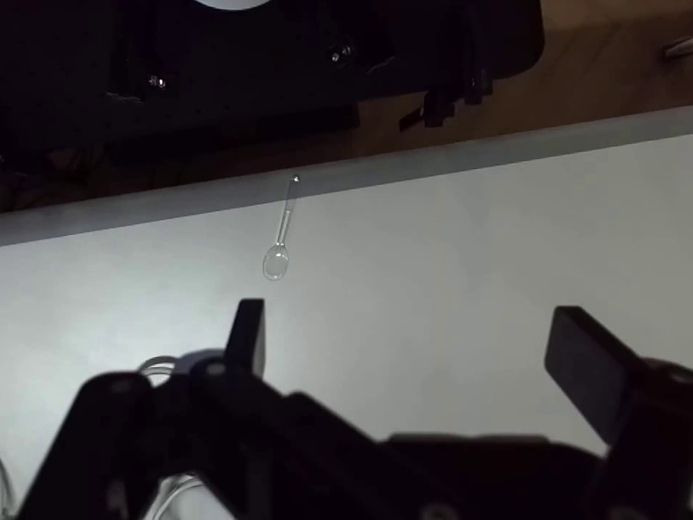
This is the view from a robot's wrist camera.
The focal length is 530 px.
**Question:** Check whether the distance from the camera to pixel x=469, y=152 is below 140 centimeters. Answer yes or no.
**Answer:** Yes

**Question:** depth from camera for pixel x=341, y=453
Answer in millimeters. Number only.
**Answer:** 84

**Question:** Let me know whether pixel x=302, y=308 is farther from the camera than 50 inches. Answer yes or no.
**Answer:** No

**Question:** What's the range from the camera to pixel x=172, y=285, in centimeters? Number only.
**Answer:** 58.4

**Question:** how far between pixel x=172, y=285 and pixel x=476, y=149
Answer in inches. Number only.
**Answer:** 15.2

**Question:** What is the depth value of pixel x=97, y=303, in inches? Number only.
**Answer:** 22.4

